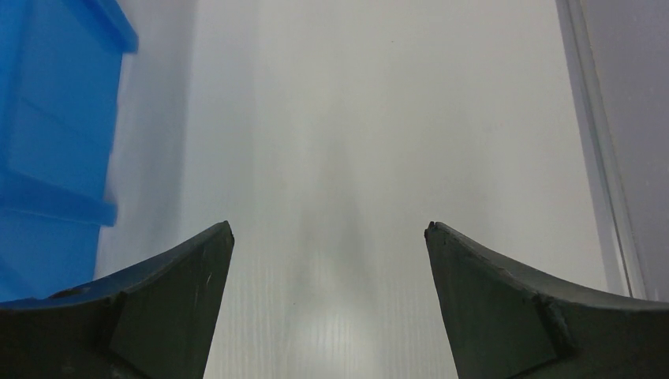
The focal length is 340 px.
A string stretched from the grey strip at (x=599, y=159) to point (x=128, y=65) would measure 42.5cm.
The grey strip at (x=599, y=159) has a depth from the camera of 32.1cm.
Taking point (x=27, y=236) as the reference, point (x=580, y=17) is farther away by 18.5cm.
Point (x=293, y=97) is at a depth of 28.4cm.
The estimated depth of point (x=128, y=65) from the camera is 26.9cm.
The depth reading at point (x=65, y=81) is 19.4cm.
